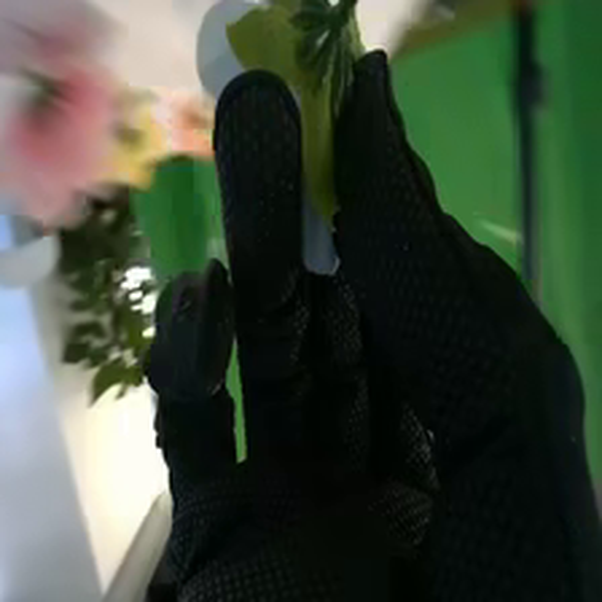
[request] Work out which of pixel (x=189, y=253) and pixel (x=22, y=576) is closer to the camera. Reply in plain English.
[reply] The closer one is pixel (x=189, y=253).
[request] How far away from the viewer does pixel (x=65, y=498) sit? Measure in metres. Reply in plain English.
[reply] It's 2.52 meters away.
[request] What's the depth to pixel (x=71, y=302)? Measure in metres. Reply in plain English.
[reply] Looks like 2.57 meters.
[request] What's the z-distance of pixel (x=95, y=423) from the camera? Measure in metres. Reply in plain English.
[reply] 2.76 meters.
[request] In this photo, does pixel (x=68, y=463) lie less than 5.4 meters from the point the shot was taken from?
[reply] yes
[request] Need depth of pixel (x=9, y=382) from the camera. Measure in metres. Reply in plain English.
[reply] Estimated at 2.35 meters.
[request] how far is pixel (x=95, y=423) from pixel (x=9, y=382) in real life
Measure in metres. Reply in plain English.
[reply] roughly 0.62 meters
